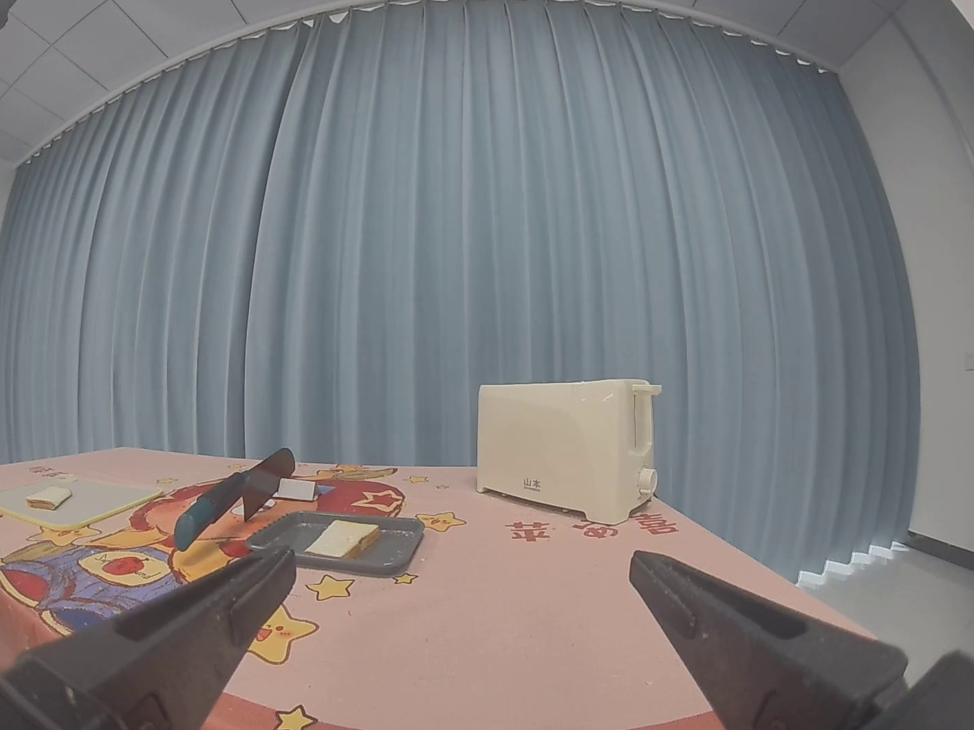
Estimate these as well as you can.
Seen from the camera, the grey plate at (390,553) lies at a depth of 30.0cm.
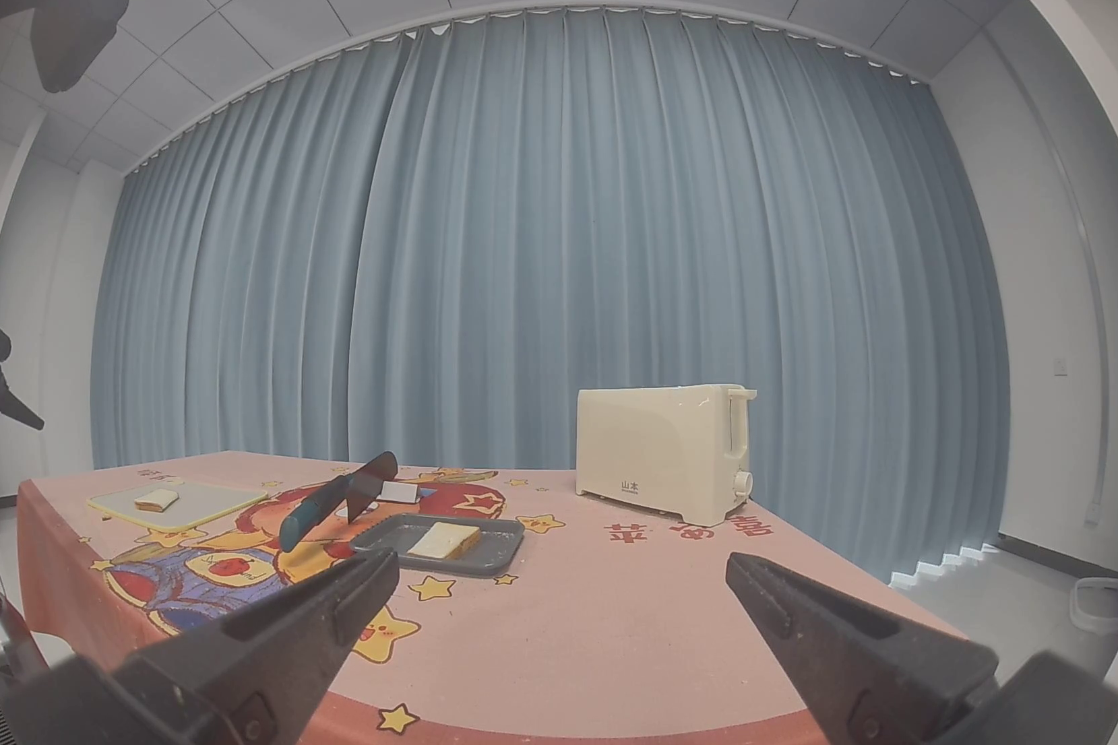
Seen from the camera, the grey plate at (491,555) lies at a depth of 29.9cm.
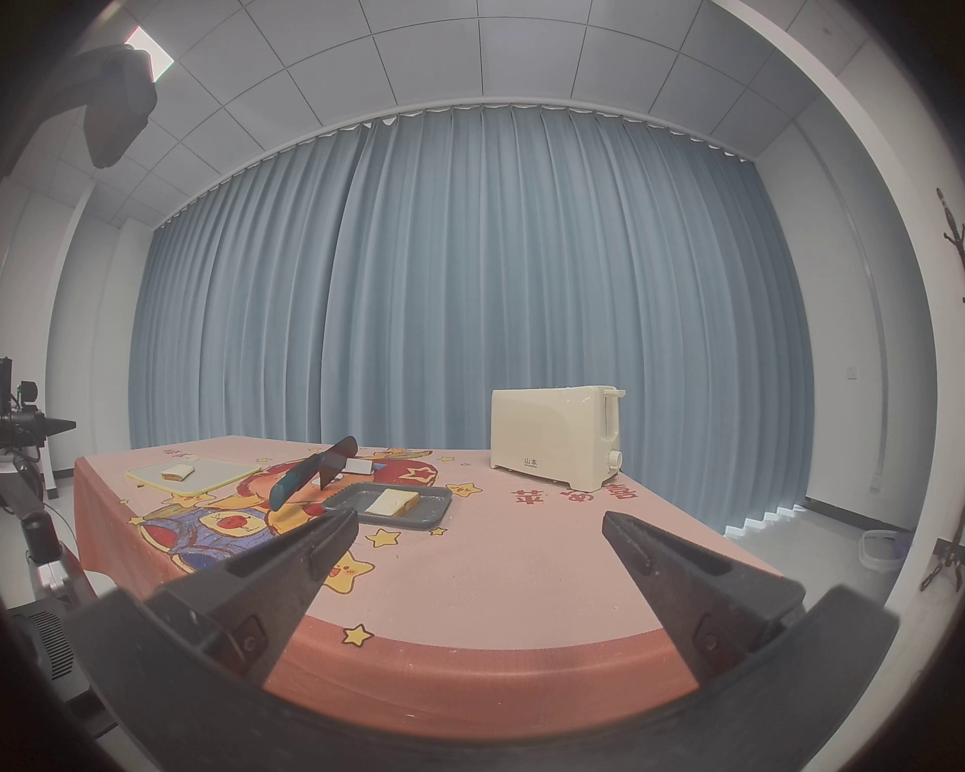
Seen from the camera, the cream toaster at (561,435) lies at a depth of 39.8cm.
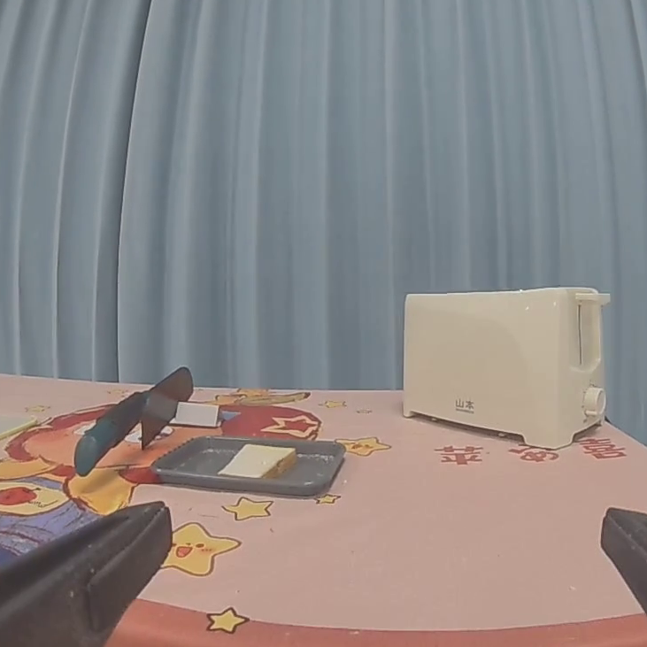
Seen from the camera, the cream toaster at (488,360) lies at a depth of 48.6cm.
